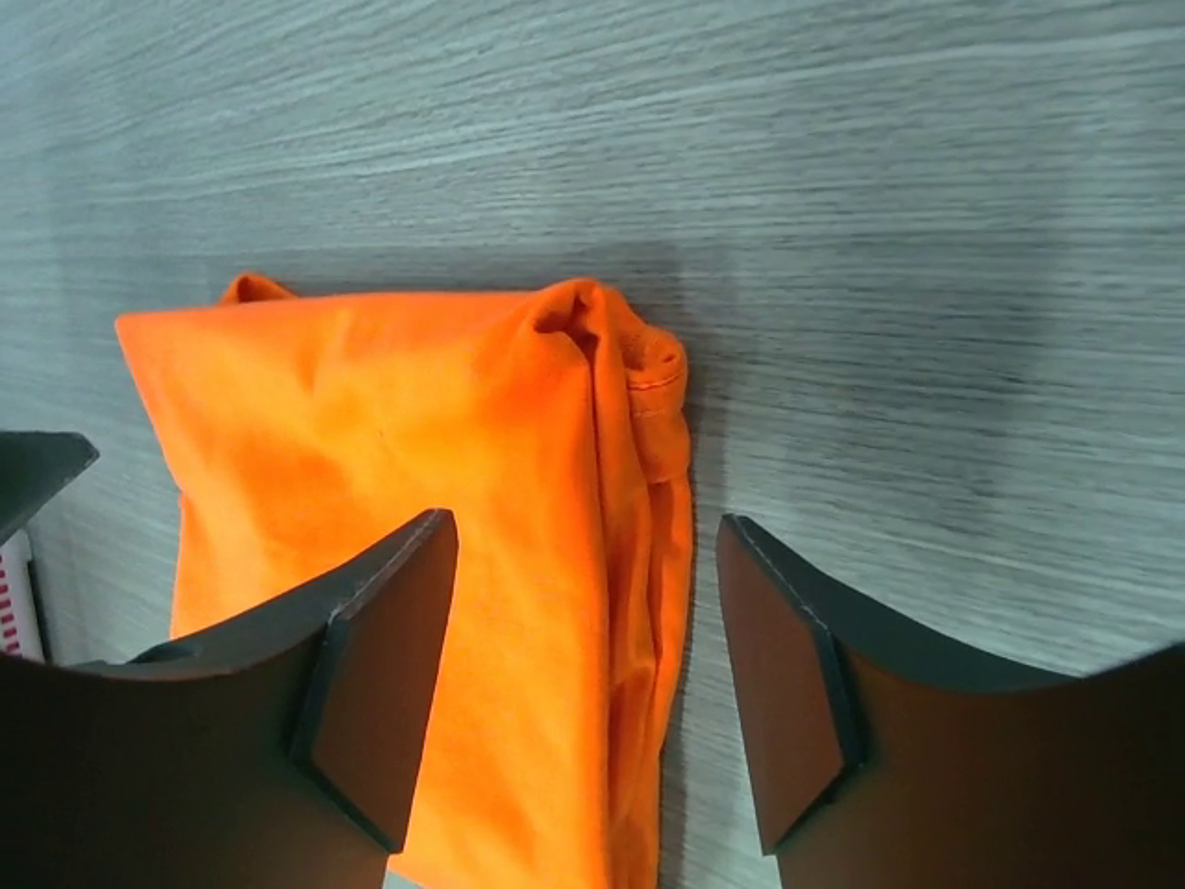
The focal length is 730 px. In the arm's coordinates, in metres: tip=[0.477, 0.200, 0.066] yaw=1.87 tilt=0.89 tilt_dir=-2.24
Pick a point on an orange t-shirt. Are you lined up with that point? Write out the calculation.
Orange t-shirt: at (426, 445)
Going straight down, the gripper lands at: (667, 496)
Gap right in the image ~ -0.058 m
Gap up in the image ~ 0.009 m
Image right, in the arm's axes = (cos(yaw), sin(yaw)) = (cos(1.87), sin(1.87)) = (-0.295, 0.956)
Image up, in the arm's axes = (-sin(yaw), cos(yaw)) = (-0.956, -0.295)
Move = gap right * image right + gap up * image up = -0.058 * (-0.295, 0.956) + 0.009 * (-0.956, -0.295) = (0.009, -0.058) m
Target = tip + move = (0.477, 0.200) + (0.009, -0.058) = (0.486, 0.142) m
Distance to move = sqrt(0.009**2 + (-0.058)**2) = 0.059 m
Lined up (within 0.02 m)? 0.059 >= 0.02, so no
